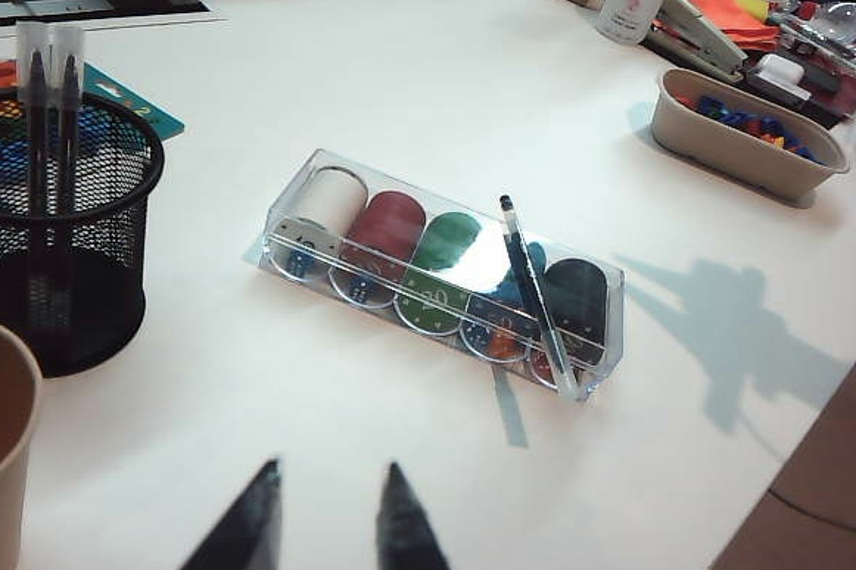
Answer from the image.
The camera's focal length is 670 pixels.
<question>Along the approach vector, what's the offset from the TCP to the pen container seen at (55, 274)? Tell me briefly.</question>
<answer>About 6.2 inches, forward only.</answer>
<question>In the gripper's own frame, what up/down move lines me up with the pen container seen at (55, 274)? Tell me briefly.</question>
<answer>Go 2.7 inches down.</answer>
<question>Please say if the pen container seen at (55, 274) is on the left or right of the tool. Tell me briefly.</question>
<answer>The answer is left.</answer>
